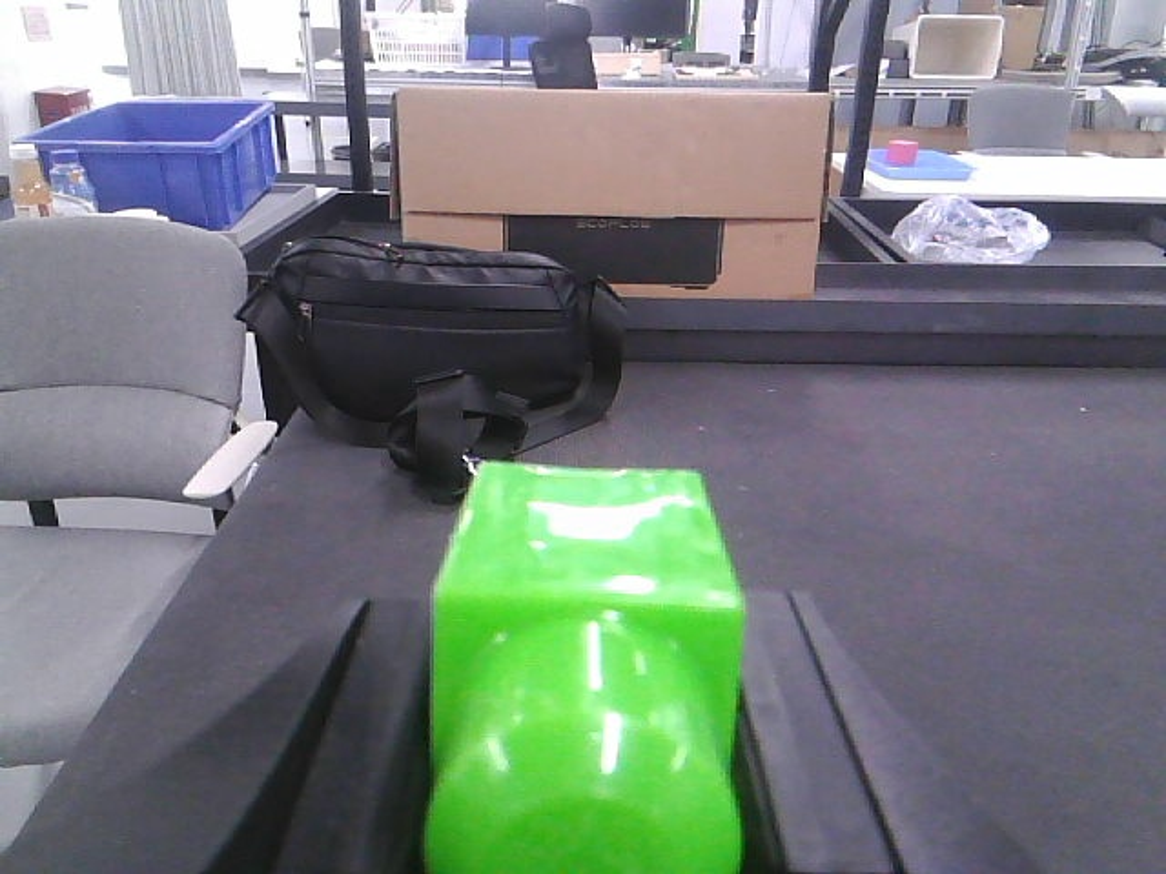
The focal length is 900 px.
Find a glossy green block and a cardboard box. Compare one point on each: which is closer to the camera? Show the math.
Glossy green block: at (587, 709), depth ≈ 7.6 cm
Cardboard box: at (613, 182), depth ≈ 94.8 cm
Depths: 7.6 < 94.8
Closer: glossy green block
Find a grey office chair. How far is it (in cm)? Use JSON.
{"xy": [108, 365], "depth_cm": 124.4}
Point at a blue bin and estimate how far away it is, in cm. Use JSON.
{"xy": [157, 157], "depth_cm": 146.4}
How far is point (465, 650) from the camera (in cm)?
8.3
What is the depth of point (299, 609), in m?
0.62
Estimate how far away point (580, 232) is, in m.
0.97
